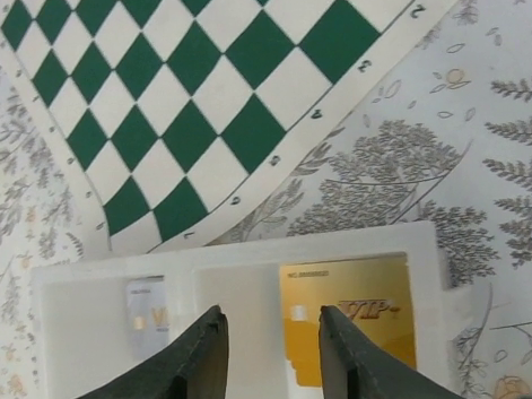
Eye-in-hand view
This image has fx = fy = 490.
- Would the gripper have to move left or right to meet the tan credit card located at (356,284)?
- Right, no doubt.
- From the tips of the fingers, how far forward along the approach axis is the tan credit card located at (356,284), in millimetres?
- Around 72 millimetres to go.
